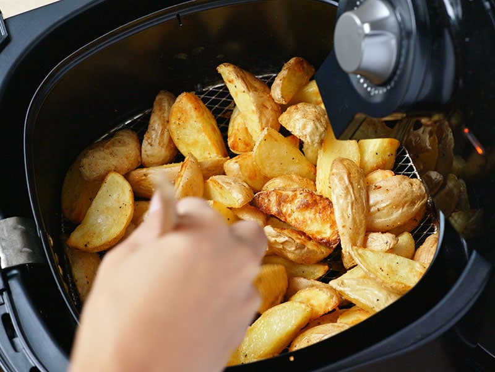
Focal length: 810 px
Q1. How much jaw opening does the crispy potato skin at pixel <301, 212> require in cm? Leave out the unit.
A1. 2.4

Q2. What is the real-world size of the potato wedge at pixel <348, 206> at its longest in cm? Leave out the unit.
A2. 6.4

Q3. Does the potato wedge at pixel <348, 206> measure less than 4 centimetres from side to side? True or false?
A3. True.

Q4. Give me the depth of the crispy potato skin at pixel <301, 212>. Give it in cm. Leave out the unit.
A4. 49.0

